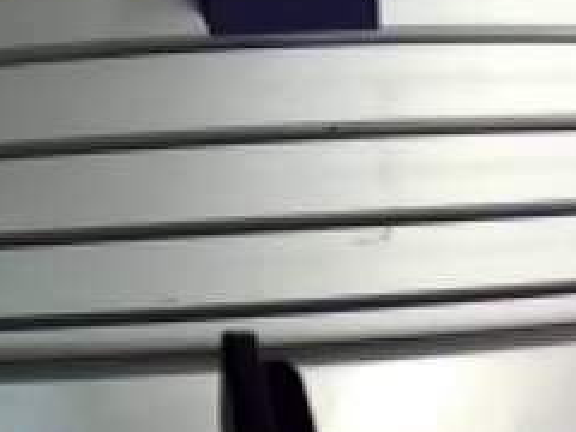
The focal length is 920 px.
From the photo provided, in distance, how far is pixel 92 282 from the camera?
0.497 meters

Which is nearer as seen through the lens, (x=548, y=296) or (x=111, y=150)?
(x=111, y=150)

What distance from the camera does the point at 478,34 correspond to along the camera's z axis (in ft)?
1.593

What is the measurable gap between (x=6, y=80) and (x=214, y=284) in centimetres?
15.8

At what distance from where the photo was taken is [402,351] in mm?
528

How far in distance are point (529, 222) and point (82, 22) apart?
270 millimetres

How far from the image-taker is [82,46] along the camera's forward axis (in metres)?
0.460

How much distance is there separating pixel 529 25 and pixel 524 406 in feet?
0.749

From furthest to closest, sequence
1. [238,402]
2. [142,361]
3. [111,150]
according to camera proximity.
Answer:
1. [142,361]
2. [111,150]
3. [238,402]

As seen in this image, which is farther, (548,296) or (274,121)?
(548,296)

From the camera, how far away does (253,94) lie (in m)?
0.475

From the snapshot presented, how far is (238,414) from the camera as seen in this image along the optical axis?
0.456ft

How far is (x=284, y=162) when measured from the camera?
1.602 feet

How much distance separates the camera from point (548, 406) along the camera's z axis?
55.0cm

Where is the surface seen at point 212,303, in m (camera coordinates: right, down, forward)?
(-0.042, 0.049, 0.514)

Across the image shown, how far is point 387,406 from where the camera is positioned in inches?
21.04

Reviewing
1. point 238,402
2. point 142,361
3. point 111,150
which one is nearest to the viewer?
point 238,402

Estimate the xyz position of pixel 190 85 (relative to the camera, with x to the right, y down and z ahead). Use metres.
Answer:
(-0.049, -0.067, 0.469)

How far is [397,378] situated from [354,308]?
4.9 cm

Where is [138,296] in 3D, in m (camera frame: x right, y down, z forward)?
(-0.083, 0.044, 0.503)

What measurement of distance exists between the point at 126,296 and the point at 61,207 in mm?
62

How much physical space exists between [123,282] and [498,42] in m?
0.243
